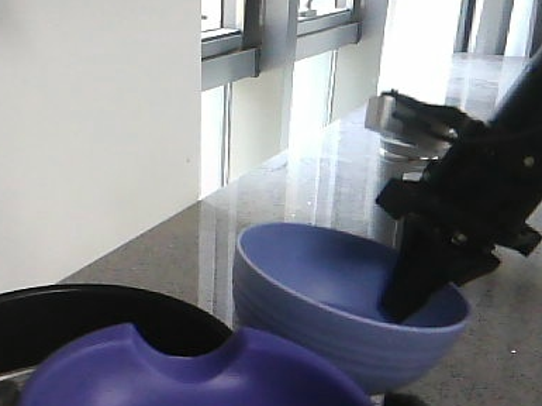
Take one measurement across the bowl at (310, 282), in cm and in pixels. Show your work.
Actual size ≈ 13.5 cm
Edge pixels: (238, 243), (442, 355)
Size in the image = √((442 − 238)² + (355 − 243)²) = 233 px
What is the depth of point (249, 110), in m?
1.73
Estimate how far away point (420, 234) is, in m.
0.44
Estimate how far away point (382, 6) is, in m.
2.24
